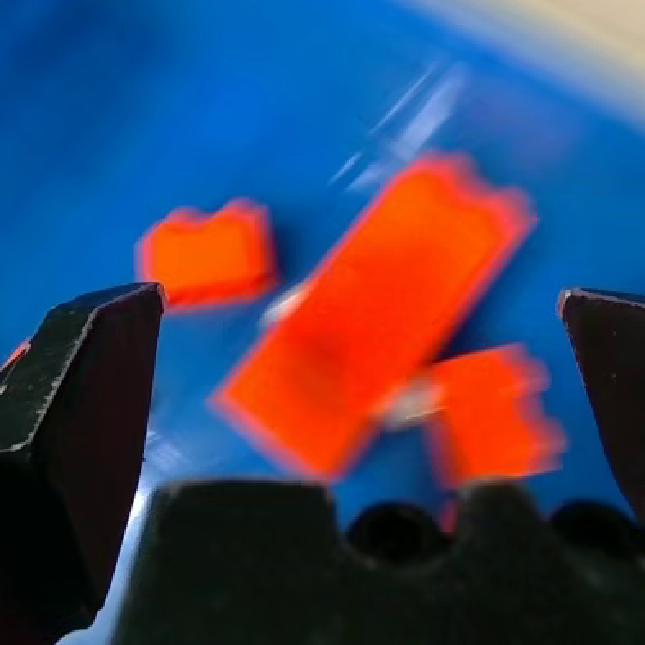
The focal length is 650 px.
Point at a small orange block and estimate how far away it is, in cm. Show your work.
Position in the image: (213, 259)
Opposite edges: (138, 264), (271, 246)
Size in the image = sqrt((271 - 138)^2 + (264 - 246)^2) = 134 px
Physical size: about 3.3 cm
Distance = focal length * physical size / size in the image = 650 * 3.3 / 134 = 16.0 cm
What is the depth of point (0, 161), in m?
0.183
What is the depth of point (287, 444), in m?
0.127
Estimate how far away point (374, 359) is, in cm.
13.1
